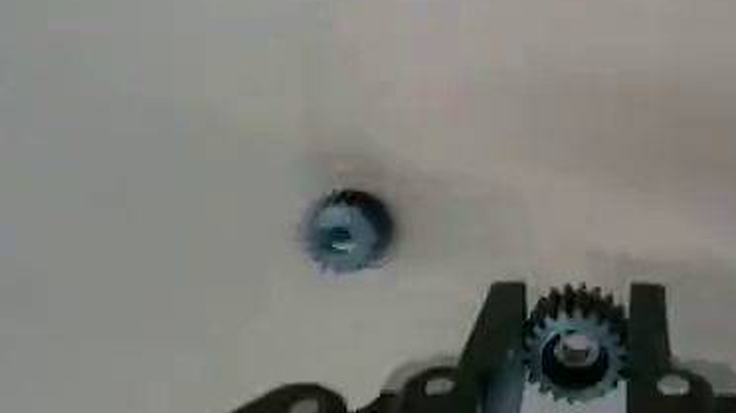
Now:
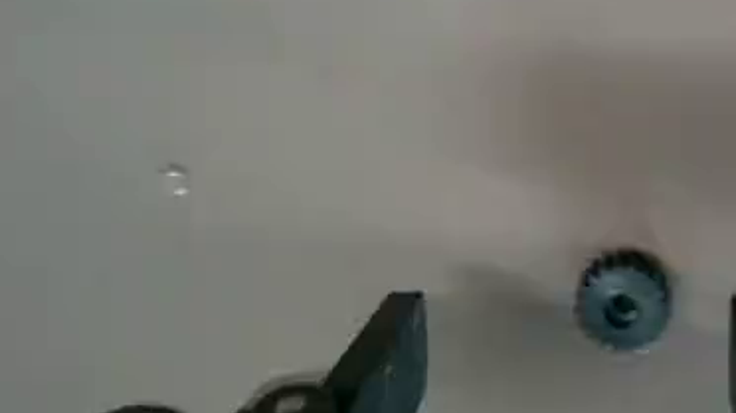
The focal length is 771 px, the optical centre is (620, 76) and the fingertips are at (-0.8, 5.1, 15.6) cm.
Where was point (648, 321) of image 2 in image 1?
[361, 250]
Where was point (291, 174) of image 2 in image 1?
[86, 87]
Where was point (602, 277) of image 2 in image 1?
[329, 211]
